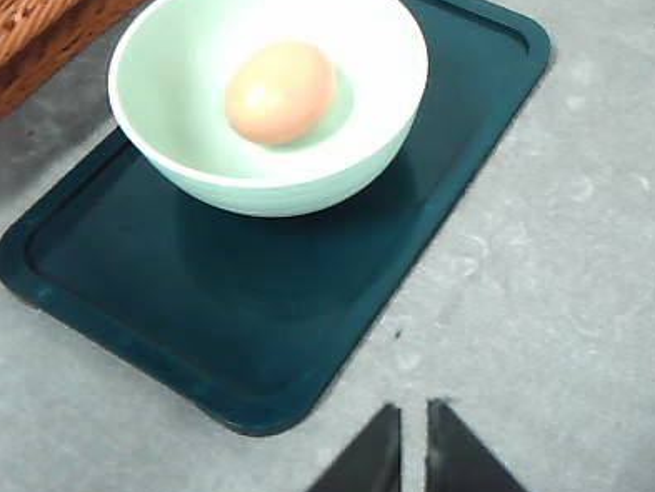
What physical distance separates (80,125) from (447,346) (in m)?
0.221

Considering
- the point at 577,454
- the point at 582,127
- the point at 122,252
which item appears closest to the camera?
the point at 577,454

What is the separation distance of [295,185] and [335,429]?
0.324 ft

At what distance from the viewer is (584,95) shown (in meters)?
0.388

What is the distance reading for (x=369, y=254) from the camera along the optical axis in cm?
34.3

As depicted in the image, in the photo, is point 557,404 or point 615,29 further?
point 615,29

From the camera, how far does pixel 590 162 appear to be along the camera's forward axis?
36.5 cm

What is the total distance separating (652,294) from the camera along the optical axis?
324mm

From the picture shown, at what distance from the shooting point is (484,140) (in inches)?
14.57

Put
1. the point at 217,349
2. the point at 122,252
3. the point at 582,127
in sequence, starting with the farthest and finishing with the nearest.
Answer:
the point at 582,127 → the point at 122,252 → the point at 217,349

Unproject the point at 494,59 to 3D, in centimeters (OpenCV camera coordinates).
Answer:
(9.0, -10.2, 40.3)

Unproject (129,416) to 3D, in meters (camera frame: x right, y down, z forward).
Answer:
(-0.079, 0.068, 0.315)

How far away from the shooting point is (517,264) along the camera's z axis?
0.338 m

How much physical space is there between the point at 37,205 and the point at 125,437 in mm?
124

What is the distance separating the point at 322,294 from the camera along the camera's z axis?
13.16 inches

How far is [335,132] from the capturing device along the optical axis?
0.371 m

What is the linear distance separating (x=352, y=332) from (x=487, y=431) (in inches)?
2.71

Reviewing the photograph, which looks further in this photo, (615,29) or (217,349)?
(615,29)

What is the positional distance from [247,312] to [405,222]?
0.274 ft

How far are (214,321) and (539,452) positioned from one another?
0.146 metres

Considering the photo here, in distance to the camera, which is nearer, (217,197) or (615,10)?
(217,197)

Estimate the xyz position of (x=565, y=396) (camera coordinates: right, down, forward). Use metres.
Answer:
(0.098, 0.062, 0.303)

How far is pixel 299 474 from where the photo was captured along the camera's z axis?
29.6cm
